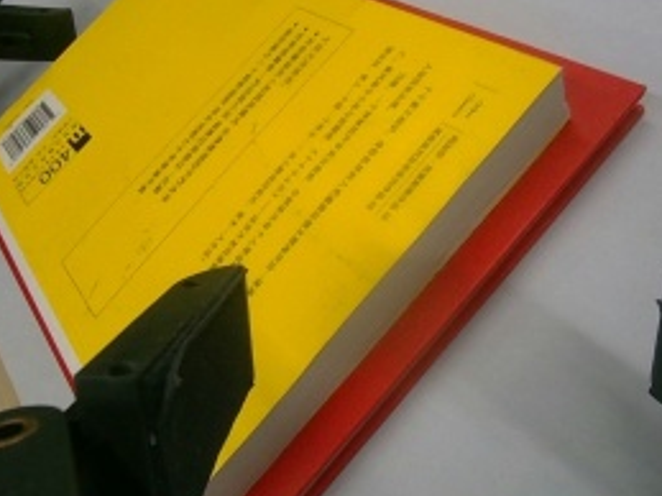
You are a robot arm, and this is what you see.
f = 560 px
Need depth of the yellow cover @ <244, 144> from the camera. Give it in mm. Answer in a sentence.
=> The camera sees the yellow cover @ <244, 144> at a depth of 180 mm.
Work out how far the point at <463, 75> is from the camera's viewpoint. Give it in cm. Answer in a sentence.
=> Looking through the camera, the point at <463, 75> is about 14.8 cm away.
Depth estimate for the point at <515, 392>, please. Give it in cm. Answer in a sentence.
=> The point at <515, 392> lies at roughly 13.2 cm from the camera.
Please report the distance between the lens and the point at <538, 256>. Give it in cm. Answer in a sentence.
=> Seen from the camera, the point at <538, 256> lies at a depth of 14.4 cm.
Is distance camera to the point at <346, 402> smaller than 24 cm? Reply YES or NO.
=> YES
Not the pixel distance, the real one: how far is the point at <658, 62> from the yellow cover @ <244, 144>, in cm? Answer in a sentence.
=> The distance separating the point at <658, 62> and the yellow cover @ <244, 144> is roughly 12.7 cm.
